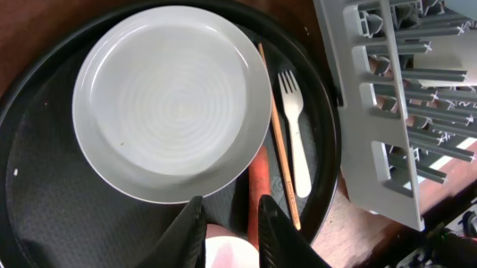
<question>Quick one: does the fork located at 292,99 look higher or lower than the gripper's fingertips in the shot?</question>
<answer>Higher</answer>
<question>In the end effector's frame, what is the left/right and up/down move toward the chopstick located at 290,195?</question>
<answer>6.9 cm to the right and 18.1 cm down</answer>
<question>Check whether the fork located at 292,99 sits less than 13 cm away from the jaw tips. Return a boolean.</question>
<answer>False</answer>
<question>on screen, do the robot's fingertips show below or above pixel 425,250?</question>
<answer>Above</answer>
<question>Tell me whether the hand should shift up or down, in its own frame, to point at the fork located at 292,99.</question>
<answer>Down</answer>
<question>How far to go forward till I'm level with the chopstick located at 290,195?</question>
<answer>20.2 cm</answer>
